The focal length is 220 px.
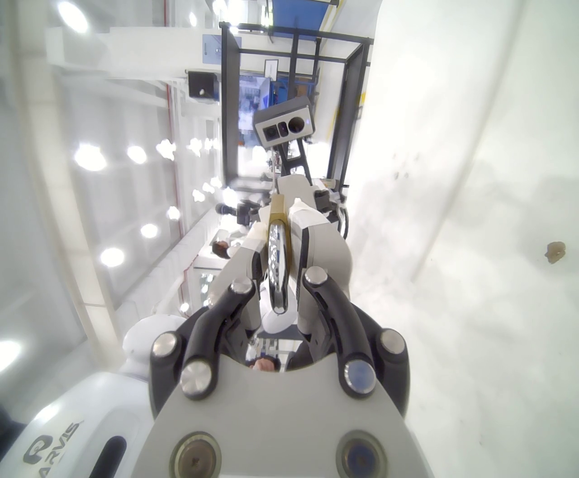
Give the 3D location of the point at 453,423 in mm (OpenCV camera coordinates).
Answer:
(157, 180, 184)

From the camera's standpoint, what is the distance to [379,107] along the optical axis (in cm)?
38.5

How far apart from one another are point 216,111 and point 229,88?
13.932 ft

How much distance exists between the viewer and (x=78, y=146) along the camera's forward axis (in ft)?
10.315

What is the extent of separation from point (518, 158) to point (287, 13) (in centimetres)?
465.3

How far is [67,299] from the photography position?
3.405 meters

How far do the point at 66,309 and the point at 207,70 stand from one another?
4.672 metres

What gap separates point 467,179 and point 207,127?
601.1 centimetres

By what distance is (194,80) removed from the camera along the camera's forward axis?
11.977 ft

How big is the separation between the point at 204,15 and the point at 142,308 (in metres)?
5.977

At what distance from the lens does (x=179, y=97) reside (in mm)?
4555

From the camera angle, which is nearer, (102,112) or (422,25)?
(422,25)

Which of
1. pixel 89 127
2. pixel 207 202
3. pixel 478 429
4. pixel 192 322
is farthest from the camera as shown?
pixel 207 202

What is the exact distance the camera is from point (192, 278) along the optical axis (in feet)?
19.047

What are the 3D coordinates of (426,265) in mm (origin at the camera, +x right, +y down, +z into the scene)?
(163, 41, 246)

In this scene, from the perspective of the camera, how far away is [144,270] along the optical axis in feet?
15.564

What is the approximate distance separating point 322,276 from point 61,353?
5.427 meters

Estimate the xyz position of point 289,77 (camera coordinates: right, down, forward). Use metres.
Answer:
(0.022, -0.892, 1.235)

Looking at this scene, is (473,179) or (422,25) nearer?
(473,179)

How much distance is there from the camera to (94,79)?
10.498 feet

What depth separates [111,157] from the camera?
369.3cm

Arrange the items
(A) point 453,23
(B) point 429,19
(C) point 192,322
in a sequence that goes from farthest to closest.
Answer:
1. (B) point 429,19
2. (A) point 453,23
3. (C) point 192,322

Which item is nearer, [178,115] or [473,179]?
[473,179]
